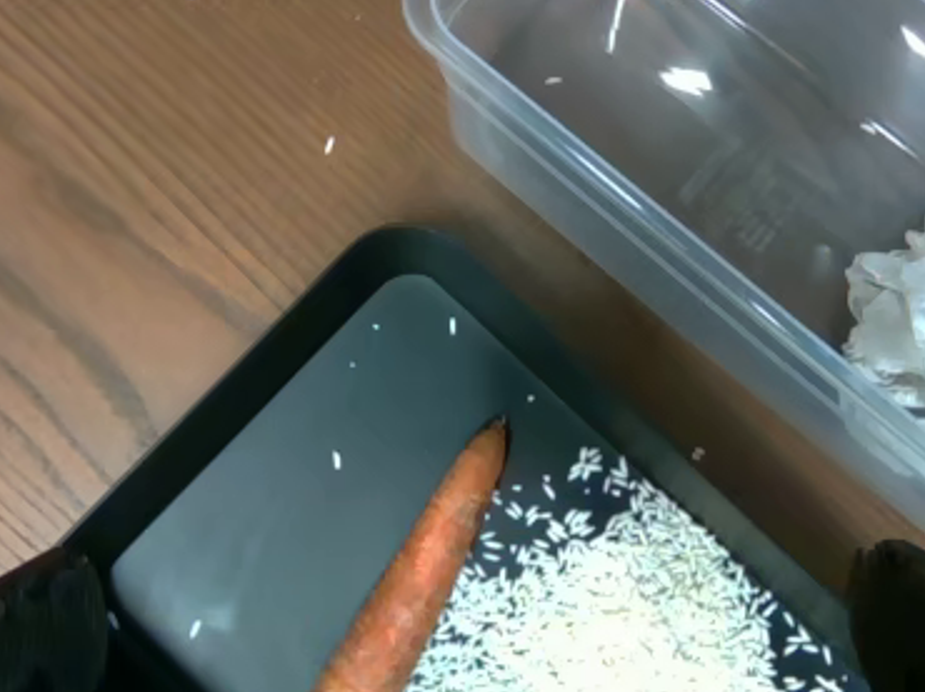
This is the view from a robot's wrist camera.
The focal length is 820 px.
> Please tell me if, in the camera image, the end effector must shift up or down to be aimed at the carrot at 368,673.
down
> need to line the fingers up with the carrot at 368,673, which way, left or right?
left
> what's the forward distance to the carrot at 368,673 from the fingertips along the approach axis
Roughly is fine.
about 11cm
